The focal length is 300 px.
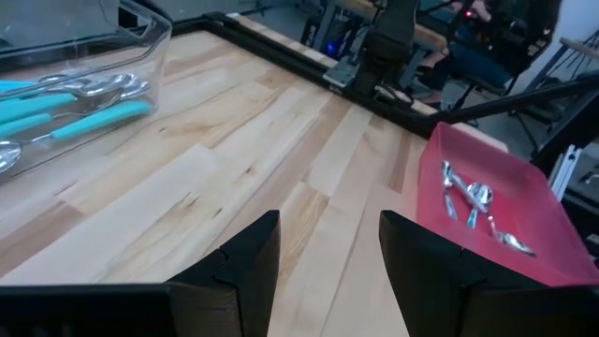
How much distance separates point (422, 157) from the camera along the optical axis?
1.672 ft

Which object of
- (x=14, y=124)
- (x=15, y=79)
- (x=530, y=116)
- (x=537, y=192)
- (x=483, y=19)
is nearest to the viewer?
(x=14, y=124)

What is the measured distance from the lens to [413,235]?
84 mm

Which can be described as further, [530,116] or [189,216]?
[530,116]

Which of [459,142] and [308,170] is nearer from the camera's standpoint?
[308,170]

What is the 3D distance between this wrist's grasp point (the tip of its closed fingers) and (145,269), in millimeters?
198

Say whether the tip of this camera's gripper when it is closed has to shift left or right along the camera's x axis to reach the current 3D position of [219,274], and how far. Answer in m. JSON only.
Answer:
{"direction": "left", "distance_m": 0.027}

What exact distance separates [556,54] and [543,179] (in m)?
4.386

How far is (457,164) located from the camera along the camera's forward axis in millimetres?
532

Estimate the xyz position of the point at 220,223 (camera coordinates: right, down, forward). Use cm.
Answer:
(-8.1, 5.1, 29.7)

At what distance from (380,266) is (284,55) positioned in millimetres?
480

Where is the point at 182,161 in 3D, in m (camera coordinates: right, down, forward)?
(-0.135, -0.011, 0.342)

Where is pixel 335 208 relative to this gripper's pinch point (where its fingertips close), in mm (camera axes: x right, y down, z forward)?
(30, 25, 258)

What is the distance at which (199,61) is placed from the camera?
53.2cm

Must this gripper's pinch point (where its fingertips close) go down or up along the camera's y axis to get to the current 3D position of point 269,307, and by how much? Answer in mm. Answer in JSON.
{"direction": "down", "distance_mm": 21}

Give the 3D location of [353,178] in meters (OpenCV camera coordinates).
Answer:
(0.071, 0.009, 0.423)

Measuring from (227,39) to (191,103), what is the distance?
28.0cm

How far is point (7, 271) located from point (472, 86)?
2.575m

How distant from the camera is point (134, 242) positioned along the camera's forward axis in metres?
0.254

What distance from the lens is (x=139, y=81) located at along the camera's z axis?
1.200 feet

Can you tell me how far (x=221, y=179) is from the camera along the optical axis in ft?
1.117

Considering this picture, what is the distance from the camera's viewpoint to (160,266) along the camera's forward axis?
0.809 feet

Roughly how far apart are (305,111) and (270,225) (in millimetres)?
445

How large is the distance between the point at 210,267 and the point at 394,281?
2.27 inches

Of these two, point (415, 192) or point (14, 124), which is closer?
point (14, 124)

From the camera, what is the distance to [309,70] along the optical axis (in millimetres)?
619

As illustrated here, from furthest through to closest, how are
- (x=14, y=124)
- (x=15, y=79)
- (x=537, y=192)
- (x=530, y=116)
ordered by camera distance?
(x=530, y=116)
(x=537, y=192)
(x=15, y=79)
(x=14, y=124)
